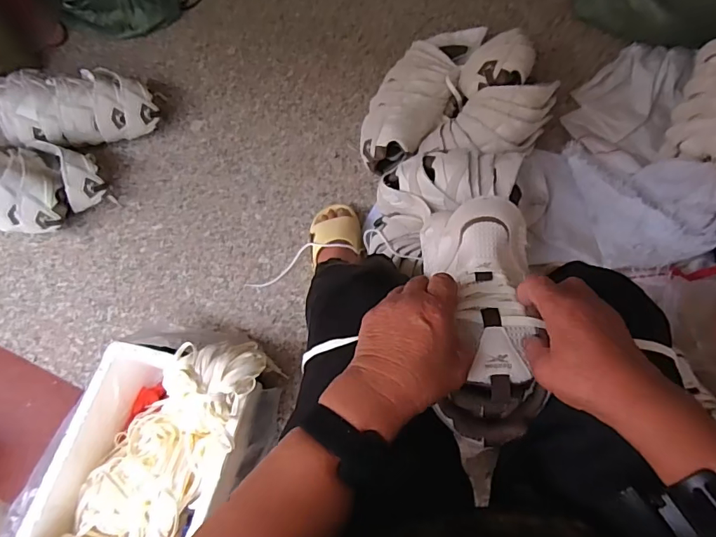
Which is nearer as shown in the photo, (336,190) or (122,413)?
(122,413)

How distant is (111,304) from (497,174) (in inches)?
31.50

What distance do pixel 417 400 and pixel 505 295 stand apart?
13.8 cm

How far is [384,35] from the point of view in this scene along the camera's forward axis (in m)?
1.189

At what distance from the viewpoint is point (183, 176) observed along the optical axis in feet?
3.486

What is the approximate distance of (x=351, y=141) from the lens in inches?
41.92

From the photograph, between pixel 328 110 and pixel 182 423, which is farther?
pixel 328 110

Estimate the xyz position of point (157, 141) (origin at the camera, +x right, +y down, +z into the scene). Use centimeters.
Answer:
(-47.9, -30.5, 110.7)

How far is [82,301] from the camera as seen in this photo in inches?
37.86

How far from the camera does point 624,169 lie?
96.4cm

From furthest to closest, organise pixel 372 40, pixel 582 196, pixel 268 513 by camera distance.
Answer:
pixel 372 40
pixel 582 196
pixel 268 513

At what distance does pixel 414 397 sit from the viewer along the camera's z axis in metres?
0.336

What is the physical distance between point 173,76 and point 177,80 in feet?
0.064

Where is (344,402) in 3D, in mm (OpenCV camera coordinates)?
(-10, 96, 331)

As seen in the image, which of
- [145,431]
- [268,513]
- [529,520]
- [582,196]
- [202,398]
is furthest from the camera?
[582,196]

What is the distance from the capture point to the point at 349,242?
2.893ft

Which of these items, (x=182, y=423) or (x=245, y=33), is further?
(x=245, y=33)

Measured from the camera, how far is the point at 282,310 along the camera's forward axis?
924 mm

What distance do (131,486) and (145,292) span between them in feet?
1.314

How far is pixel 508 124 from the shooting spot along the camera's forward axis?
2.921 ft

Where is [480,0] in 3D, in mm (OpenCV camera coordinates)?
(320, -699, 1206)

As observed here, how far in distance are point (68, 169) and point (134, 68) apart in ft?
1.298

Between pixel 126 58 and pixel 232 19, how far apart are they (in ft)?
0.963
